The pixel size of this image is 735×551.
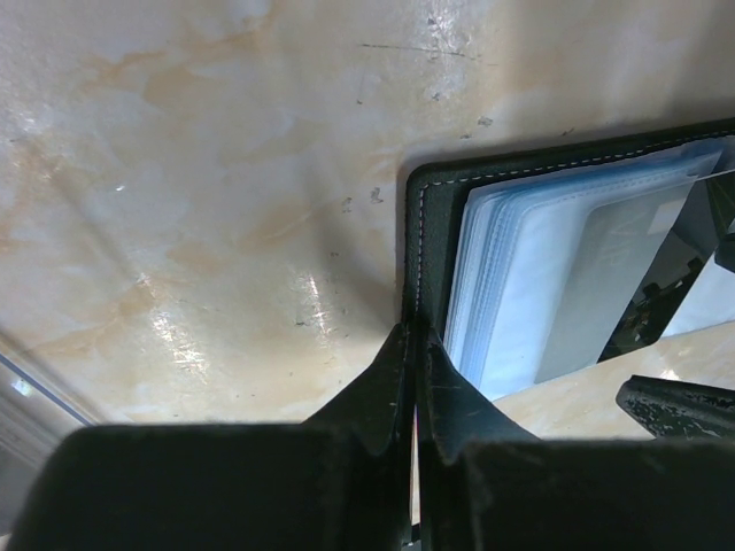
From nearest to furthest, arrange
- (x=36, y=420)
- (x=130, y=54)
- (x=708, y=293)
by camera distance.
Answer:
(x=130, y=54), (x=36, y=420), (x=708, y=293)

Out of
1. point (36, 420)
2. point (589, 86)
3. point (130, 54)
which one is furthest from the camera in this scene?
point (36, 420)

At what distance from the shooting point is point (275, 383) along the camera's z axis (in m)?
0.155

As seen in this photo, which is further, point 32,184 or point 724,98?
point 724,98

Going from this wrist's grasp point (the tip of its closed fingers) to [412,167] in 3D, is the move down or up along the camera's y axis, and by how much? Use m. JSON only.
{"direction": "up", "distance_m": 0.043}

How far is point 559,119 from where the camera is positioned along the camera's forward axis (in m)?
0.107

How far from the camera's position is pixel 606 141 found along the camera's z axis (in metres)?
0.113

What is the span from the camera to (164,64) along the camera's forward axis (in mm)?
81

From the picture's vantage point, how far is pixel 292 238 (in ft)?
0.375

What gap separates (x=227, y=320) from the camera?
12.9 centimetres

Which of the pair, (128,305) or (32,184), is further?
(128,305)

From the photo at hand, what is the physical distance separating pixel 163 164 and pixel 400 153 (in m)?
0.045

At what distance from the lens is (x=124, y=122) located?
0.285ft

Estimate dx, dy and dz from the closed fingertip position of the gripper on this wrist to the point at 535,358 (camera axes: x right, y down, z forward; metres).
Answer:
(0.043, 0.009, 0.014)

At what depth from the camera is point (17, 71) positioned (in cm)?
7.8

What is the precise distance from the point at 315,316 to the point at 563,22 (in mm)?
91

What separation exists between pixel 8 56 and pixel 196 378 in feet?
0.297

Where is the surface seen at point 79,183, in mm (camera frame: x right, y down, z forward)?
(-51, -17, 93)

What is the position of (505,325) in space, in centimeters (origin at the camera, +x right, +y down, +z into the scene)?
(4.1, 1.5, 14.3)

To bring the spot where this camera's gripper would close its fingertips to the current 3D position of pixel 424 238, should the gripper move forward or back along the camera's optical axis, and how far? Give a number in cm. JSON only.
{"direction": "back", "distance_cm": 3.1}

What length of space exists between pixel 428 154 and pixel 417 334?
0.164ft

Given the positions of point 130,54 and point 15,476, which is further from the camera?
point 15,476

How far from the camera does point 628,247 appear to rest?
0.428 feet

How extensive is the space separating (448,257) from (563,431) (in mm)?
183

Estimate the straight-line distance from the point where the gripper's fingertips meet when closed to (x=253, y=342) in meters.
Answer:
0.046

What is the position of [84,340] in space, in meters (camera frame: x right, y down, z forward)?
(-0.066, 0.015, 0.122)

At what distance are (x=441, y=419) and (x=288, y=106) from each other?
0.061 meters
